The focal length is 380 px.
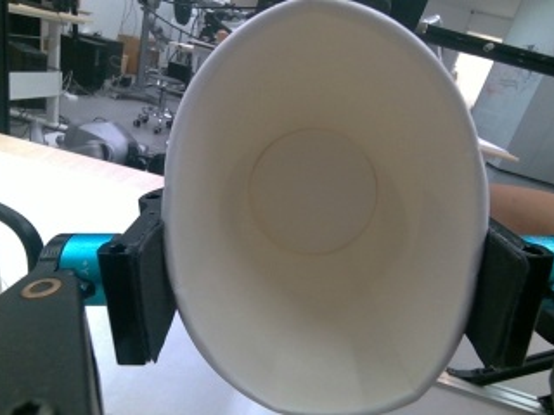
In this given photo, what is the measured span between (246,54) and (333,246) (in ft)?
0.315

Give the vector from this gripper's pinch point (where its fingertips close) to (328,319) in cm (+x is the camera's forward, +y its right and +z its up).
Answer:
(0.4, 0.8, -2.8)

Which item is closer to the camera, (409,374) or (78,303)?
(78,303)

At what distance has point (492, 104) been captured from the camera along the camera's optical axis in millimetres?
4127

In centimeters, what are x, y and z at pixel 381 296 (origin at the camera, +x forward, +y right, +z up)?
(11.6, 3.2, -2.8)

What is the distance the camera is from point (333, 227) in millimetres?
159

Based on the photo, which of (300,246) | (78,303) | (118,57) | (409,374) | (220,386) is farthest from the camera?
(118,57)

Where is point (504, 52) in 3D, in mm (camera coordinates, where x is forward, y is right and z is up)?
(887, 538, 366)

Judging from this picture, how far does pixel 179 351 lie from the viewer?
273 mm

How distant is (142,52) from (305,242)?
3.798m

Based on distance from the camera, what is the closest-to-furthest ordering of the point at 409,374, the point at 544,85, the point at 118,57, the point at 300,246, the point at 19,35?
the point at 409,374 < the point at 300,246 < the point at 19,35 < the point at 118,57 < the point at 544,85

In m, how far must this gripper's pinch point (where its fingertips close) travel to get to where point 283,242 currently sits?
0.049

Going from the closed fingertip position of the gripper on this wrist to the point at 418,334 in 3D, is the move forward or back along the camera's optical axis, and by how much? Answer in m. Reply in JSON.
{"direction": "back", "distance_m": 0.021}

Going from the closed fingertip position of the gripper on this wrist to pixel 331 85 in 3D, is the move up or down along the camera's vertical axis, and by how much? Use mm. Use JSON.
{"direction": "up", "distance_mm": 42}

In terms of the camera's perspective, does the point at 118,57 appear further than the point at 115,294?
Yes

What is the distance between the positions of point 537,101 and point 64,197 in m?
4.617

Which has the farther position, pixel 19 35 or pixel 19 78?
pixel 19 35

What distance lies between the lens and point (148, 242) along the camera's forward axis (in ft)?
0.247

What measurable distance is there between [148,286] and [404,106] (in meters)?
0.075

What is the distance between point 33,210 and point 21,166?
0.128m

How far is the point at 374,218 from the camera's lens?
0.150 meters

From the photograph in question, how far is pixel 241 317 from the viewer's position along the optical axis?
0.329 feet

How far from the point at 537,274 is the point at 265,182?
0.347 feet

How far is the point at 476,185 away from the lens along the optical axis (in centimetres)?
8.6

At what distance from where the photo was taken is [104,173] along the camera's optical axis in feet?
1.738

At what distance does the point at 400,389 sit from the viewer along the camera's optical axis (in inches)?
3.41

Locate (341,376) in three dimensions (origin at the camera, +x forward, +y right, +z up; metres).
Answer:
(0.093, 0.016, -0.042)
